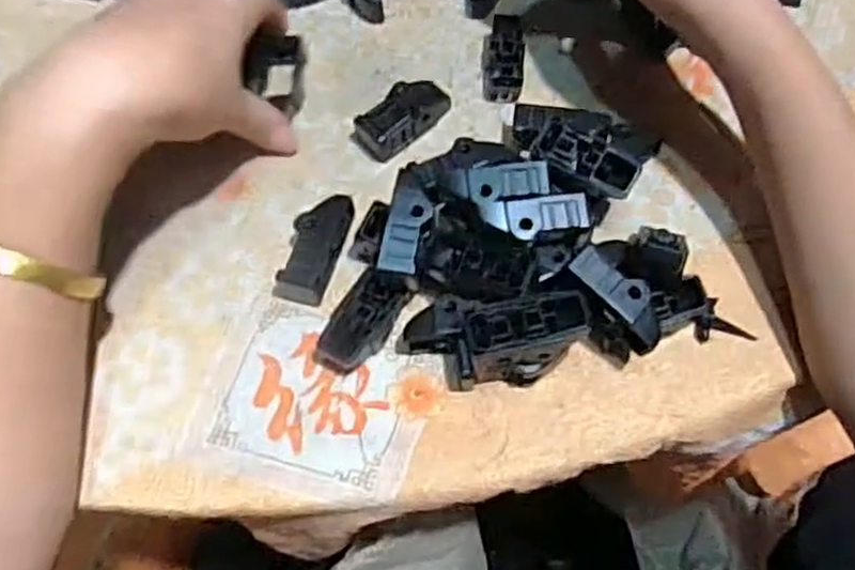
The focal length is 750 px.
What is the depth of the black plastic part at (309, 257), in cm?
34.2
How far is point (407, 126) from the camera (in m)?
0.370
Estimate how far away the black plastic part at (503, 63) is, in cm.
40.8
